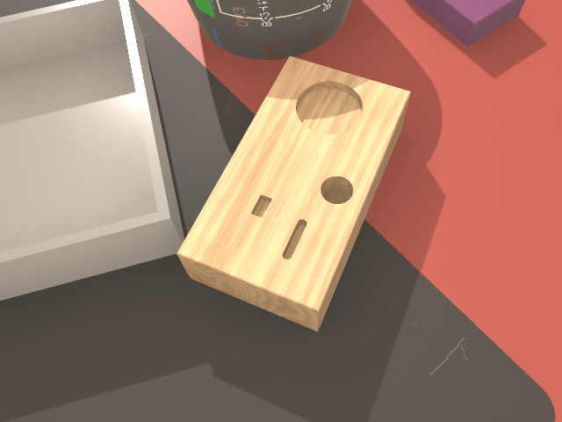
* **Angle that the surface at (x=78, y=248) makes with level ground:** 90°
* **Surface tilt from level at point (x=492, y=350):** 0°
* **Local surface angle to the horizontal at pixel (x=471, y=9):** 0°
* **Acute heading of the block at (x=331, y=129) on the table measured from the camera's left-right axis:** 66°
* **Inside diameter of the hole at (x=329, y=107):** 3 cm
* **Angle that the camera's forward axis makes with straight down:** 28°
